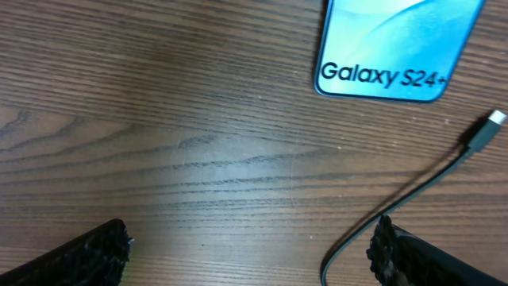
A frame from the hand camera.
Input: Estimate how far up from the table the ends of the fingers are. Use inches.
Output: The drop is 3.0 inches.
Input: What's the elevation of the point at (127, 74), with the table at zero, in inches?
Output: Its height is 0.0 inches.
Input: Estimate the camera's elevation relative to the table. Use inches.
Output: It's 5.7 inches up.
